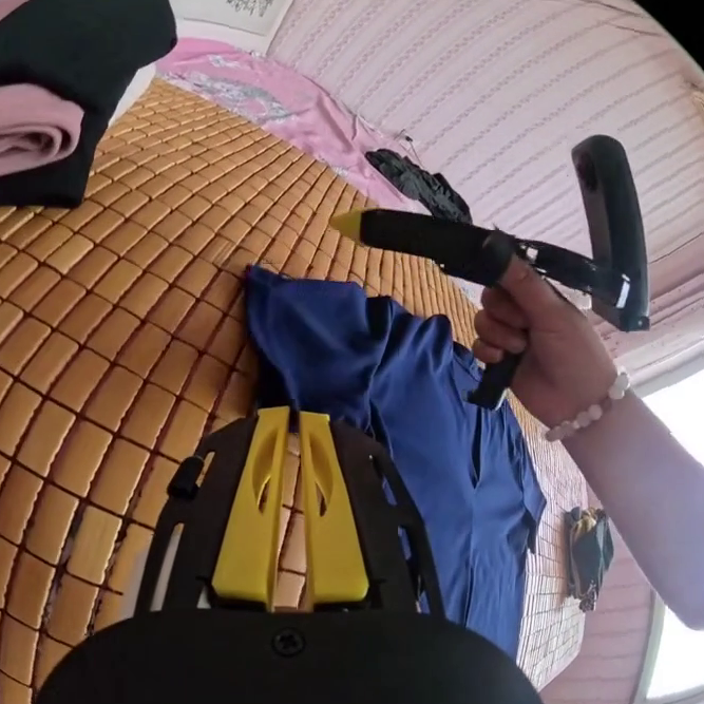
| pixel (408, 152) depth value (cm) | 150.2 |
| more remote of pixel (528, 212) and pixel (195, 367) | pixel (528, 212) |
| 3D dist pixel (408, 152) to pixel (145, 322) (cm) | 177.3 |
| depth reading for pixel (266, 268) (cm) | 31.5 |
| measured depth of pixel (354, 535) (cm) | 6.7 |
